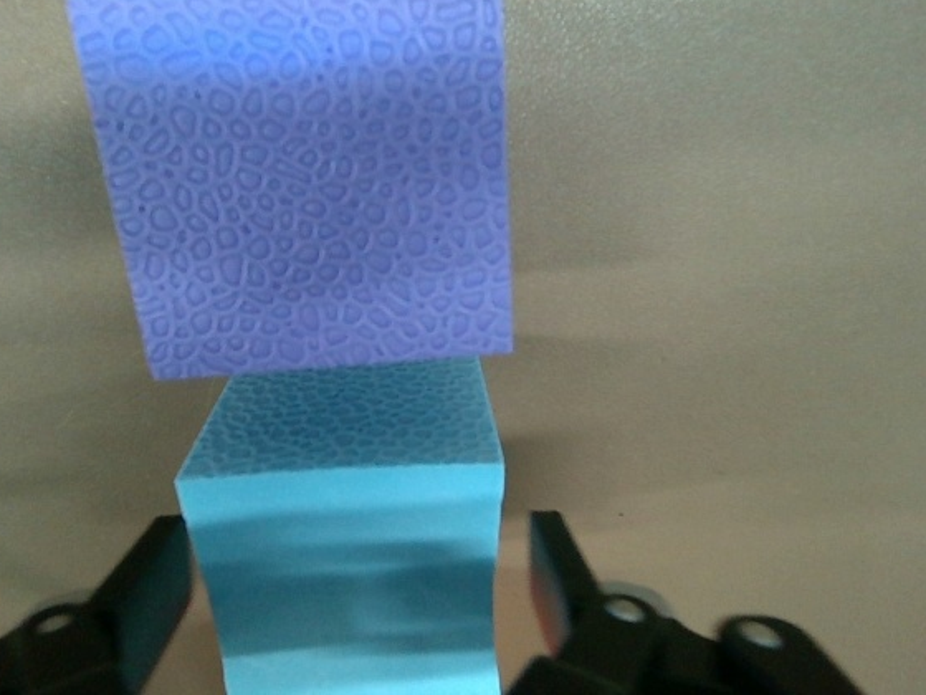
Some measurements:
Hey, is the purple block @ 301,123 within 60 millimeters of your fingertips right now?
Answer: No
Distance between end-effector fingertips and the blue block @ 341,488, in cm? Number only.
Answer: 5.5
